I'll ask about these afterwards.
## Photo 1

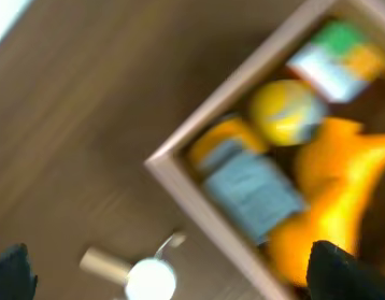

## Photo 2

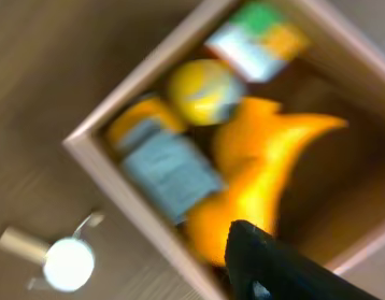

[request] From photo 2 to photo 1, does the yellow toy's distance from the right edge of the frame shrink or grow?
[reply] shrink
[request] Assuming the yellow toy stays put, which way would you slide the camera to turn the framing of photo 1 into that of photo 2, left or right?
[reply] right
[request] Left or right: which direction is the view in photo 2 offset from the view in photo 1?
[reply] right
